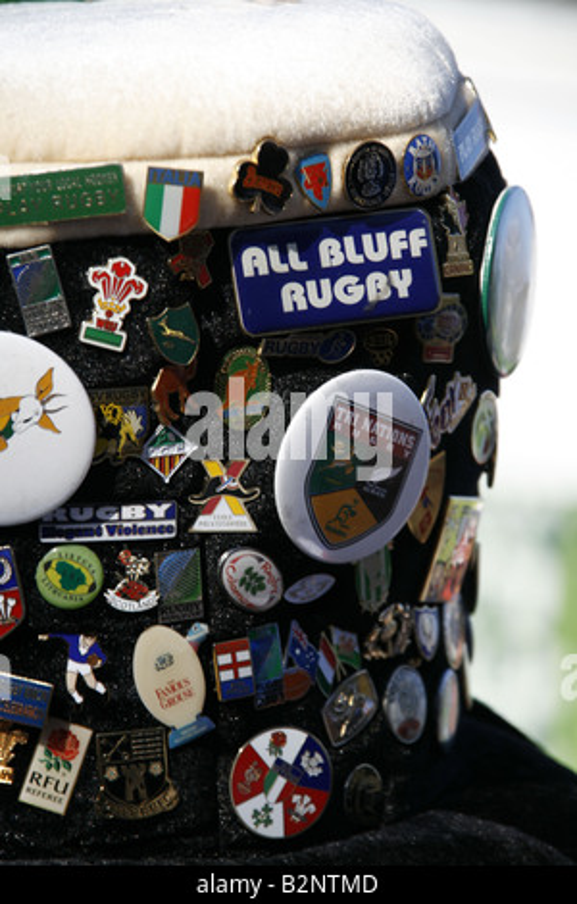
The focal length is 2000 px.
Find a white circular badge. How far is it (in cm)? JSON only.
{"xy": [508, 277], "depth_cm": 60.7}
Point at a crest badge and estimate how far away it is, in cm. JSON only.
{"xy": [281, 783], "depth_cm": 59.0}
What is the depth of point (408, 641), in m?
0.616
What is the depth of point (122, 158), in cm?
53.6
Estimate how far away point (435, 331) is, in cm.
58.7
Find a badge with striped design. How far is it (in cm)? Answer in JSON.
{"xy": [172, 200], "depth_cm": 53.6}
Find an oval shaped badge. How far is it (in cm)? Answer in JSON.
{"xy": [352, 466], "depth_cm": 57.2}
